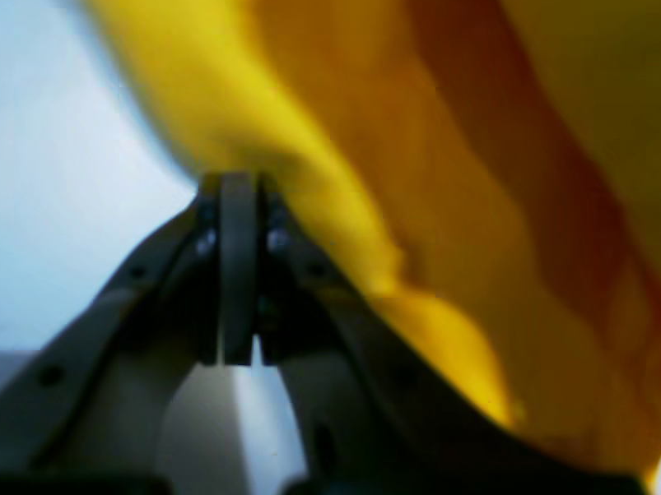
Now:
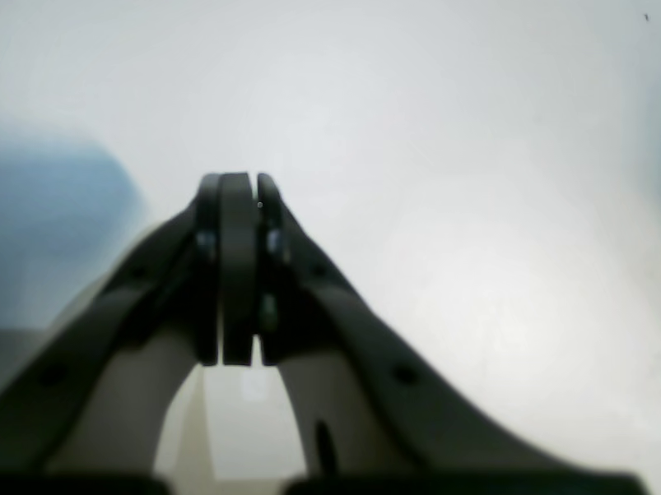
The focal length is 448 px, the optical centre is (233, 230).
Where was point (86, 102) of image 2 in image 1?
out of view
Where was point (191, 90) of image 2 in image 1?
out of view
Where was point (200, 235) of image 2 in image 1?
on the gripper
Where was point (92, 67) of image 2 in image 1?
out of view
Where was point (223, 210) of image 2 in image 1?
on the gripper
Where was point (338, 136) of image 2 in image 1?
out of view
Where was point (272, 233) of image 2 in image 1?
on the gripper
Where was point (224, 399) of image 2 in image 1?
out of view
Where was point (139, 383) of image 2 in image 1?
on the gripper
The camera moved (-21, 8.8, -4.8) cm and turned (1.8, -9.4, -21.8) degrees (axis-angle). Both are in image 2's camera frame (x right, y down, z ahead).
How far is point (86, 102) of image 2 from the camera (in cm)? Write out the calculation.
In image 1: out of view, so can't triangulate
Depth ≈ 15.9 cm
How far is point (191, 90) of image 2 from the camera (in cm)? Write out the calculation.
In image 1: out of view, so can't triangulate
Depth ≈ 16.1 cm
